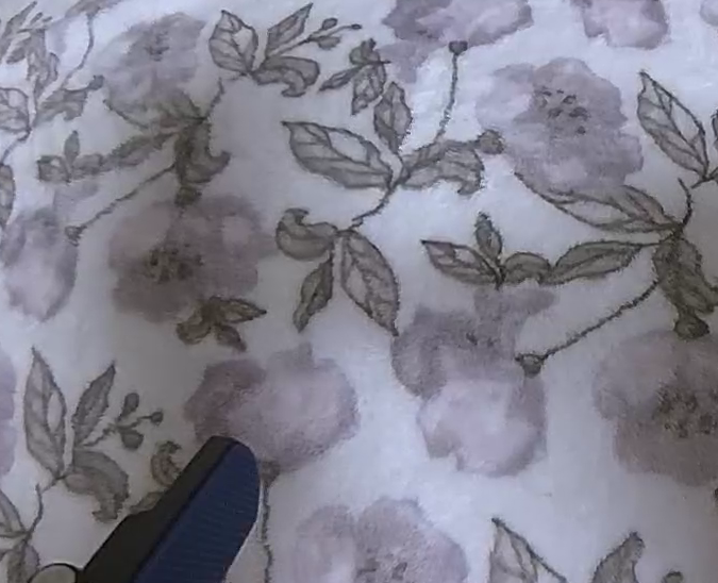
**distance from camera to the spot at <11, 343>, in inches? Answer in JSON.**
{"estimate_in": 11}

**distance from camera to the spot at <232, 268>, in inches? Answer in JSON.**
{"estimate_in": 10}

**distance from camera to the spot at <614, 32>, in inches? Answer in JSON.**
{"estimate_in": 11}

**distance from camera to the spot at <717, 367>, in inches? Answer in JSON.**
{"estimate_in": 8}

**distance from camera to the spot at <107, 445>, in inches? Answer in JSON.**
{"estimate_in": 10}

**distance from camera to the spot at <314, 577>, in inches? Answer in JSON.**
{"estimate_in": 8}

